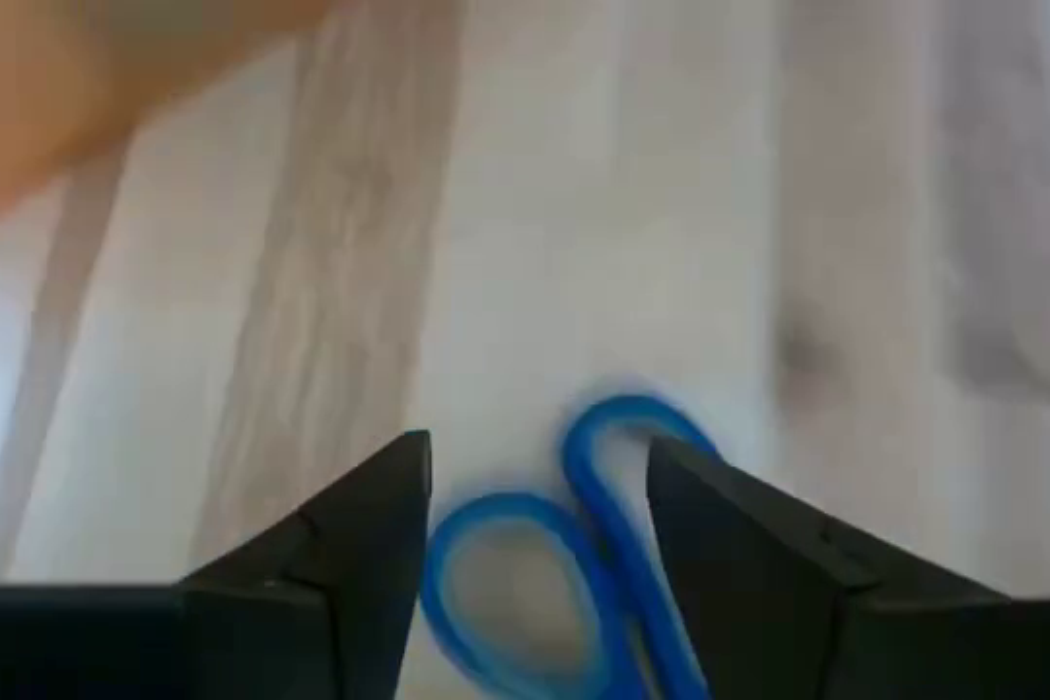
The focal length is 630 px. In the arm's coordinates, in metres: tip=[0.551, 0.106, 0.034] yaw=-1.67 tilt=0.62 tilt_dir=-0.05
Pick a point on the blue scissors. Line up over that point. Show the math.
Blue scissors: pixel (562, 535)
Spot straight below the gripper: (533, 477)
Offset right in the picture ≈ 0.006 m
Offset up in the picture ≈ -0.013 m
Picture right, in the arm's axes = (cos(yaw), sin(yaw)) = (cos(-1.67), sin(-1.67)) = (-0.099, -0.995)
Picture up, in the arm's axes = (-sin(yaw), cos(yaw)) = (0.995, -0.099)
Move = offset right × picture right + offset up × picture up = 0.006 × (-0.099, -0.995) + (-0.013) × (0.995, -0.099) = (-0.014, -0.005) m
Target = tip + move = (0.551, 0.106) + (-0.014, -0.005) = (0.537, 0.101) m
Length of the move = √((-0.014)² + (-0.005)²) = 0.015 m
Lined up before moving (within 0.02 m)? 0.015 < 0.02, so yes
